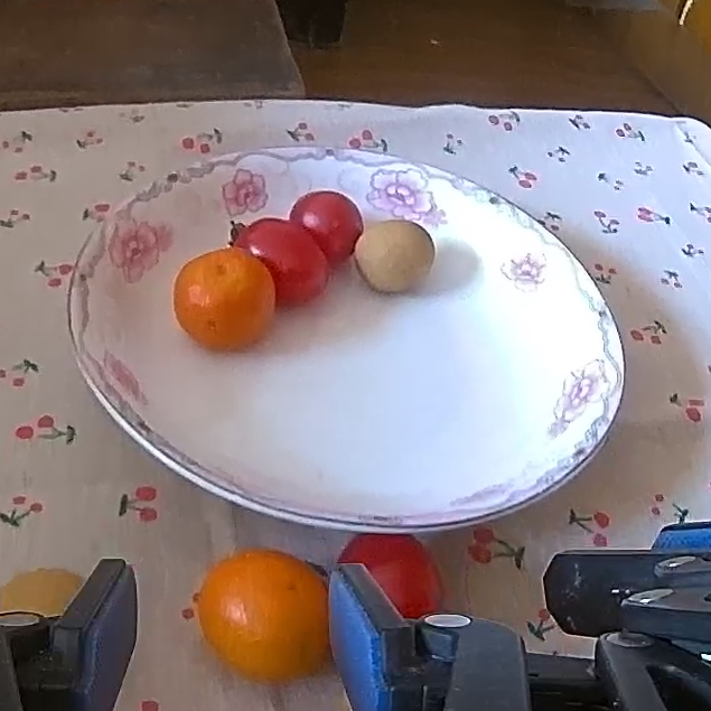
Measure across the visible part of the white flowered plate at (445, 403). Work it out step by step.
True span ≈ 18.1 cm
Edge pixels: (70, 302), (622, 377)
Apparent span = sqrt((622 - 70)^2 + (377 - 302)^2) = 557 px
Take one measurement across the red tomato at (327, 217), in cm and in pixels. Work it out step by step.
True span ≈ 2.7 cm
Edge pixels: (307, 194), (354, 247)
Apparent span = sqrt((354 - 307)^2 + (247 - 194)^2) = 71 px
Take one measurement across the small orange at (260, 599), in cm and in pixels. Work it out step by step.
True span ≈ 3.4 cm
Edge pixels: (257, 549), (265, 682)
Apparent span = sqrt((265 - 257)^2 + (682 - 549)^2) = 133 px
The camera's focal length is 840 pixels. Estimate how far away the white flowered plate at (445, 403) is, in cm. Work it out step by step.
Depth = focal length * true span / apparent span = 840 * 18.1 / 557 = 27.3 cm
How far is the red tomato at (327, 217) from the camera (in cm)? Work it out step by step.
Depth = focal length * true span / apparent span = 840 * 2.7 / 71 = 31.9 cm
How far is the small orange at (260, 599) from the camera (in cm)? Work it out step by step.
Depth = focal length * true span / apparent span = 840 * 3.4 / 133 = 21.5 cm
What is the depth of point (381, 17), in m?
1.083
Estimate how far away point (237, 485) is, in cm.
22.9
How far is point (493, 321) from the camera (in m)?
0.305
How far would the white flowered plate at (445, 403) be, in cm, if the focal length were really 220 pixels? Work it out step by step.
Depth = focal length * true span / apparent span = 220 * 18.1 / 557 = 7.1 cm
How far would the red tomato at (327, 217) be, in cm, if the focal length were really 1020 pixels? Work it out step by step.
Depth = focal length * true span / apparent span = 1020 * 2.7 / 71 = 38.8 cm
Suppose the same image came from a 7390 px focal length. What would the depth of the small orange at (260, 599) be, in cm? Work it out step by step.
Depth = focal length * true span / apparent span = 7390 * 3.4 / 133 = 188.9 cm
